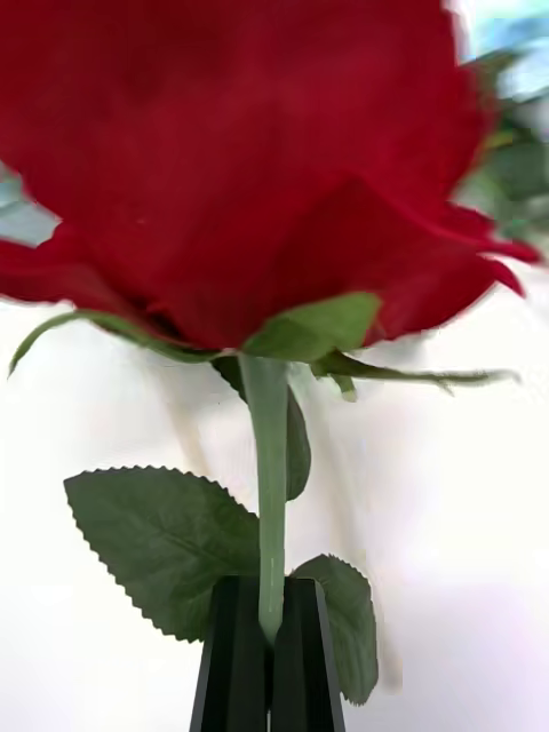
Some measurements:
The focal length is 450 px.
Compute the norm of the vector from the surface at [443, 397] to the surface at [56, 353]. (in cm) 23.1 centimetres
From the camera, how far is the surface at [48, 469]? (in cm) 23.1 centimetres
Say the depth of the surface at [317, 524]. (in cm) 24.9 centimetres
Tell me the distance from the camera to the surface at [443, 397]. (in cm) 28.2 centimetres
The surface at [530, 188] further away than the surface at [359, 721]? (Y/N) Y
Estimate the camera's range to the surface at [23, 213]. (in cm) 26.3 centimetres
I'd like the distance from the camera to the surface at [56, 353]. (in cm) 24.6 centimetres
